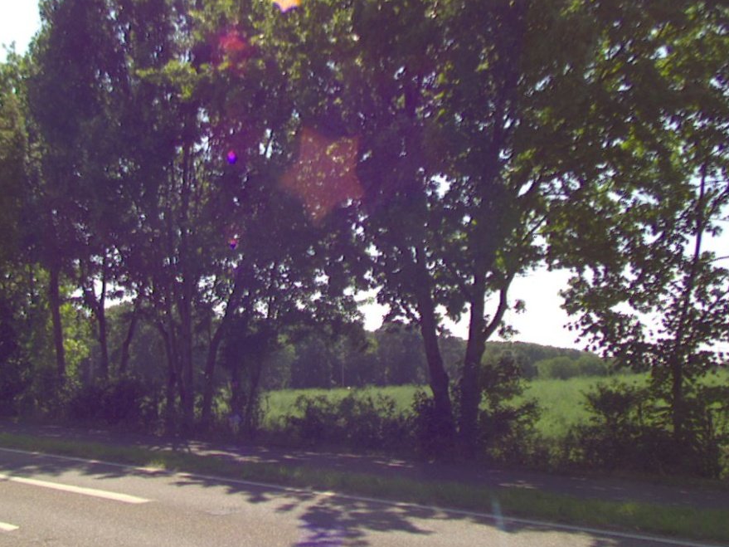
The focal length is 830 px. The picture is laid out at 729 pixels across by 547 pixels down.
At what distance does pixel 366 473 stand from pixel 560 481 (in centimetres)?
267

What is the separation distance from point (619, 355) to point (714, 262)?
2.76m

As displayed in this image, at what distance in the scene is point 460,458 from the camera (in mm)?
14036

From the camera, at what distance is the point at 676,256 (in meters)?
14.1

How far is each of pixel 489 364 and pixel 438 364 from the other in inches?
38.7

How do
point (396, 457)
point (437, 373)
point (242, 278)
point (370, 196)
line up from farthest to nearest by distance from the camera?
point (242, 278), point (437, 373), point (396, 457), point (370, 196)

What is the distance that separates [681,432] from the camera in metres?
13.5

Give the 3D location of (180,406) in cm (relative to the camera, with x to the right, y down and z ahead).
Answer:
(-416, 290, 1820)

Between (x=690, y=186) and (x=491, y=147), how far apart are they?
4.58 meters

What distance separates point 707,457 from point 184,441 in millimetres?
9375

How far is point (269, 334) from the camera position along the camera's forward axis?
1930cm

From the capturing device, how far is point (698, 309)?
14073 mm

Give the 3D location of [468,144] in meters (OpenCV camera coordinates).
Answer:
(1.26, -1.56, 10.89)

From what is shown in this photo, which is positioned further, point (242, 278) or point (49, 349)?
point (49, 349)

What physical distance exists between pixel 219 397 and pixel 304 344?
3212mm

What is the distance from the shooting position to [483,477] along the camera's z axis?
1189 centimetres

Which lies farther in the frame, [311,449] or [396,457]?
[311,449]

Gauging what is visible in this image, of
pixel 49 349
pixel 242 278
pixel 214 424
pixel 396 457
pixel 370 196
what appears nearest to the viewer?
pixel 370 196

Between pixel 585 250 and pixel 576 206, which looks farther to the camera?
pixel 585 250

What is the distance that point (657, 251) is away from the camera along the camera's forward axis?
46.2 feet

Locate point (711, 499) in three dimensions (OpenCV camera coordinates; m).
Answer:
(4.09, 2.65, 10.60)

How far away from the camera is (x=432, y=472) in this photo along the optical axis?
12.3 metres

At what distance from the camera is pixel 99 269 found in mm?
17508
